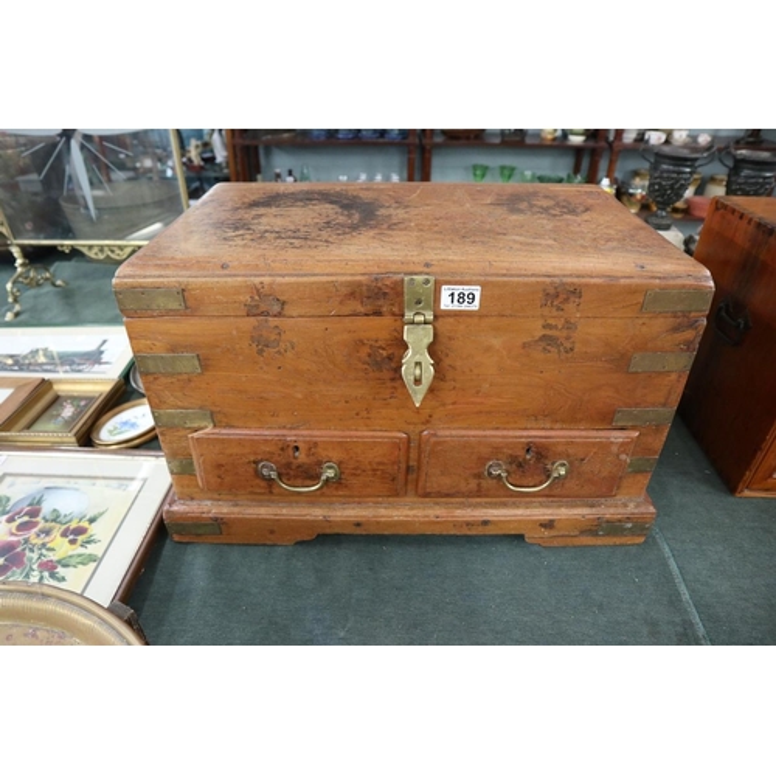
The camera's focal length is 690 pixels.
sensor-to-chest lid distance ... 75 centimeters
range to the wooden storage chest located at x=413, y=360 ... 73 centimeters
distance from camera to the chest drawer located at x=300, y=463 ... 81 centimeters
